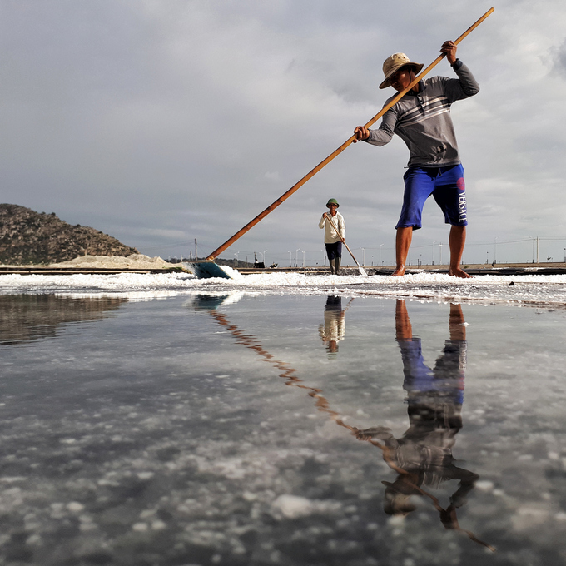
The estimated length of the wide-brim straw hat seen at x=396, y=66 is twenty-nine centimetres.
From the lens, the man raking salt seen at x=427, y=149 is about four hundred ninety-two centimetres away.
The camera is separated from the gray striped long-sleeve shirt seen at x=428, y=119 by four hundred ninety centimetres.
